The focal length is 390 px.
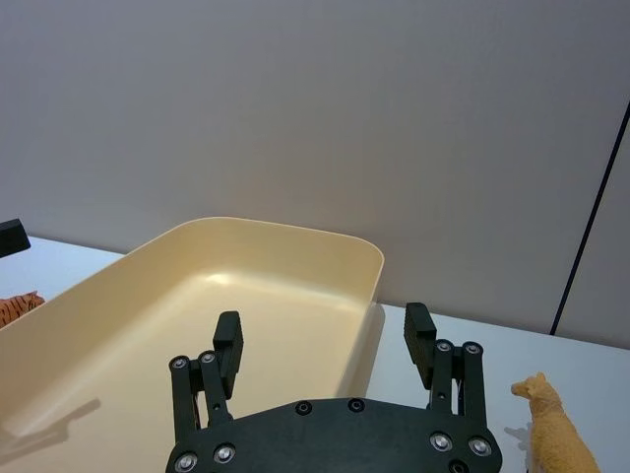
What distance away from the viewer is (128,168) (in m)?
0.49

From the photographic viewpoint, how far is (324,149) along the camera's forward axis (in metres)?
0.41

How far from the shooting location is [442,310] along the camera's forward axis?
44.0 cm

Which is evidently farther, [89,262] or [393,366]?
[89,262]

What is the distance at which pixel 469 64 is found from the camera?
13.02 inches

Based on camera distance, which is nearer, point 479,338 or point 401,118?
point 401,118

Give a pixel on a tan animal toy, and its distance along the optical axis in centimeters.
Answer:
(551, 429), 24.5 centimeters

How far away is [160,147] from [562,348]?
0.49m

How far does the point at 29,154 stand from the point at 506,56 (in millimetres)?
597

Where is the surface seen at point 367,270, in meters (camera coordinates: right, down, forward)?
(0.058, 0.036, 0.420)

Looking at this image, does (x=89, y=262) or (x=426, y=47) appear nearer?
(x=426, y=47)

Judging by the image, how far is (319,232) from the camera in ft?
1.44

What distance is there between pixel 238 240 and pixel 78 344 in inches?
7.88

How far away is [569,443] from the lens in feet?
0.77

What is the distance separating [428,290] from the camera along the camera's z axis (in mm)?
436

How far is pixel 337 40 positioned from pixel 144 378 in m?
0.35

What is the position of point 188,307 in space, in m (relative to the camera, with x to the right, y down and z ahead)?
(-0.141, 0.080, 0.436)

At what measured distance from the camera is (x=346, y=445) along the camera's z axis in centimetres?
10.4
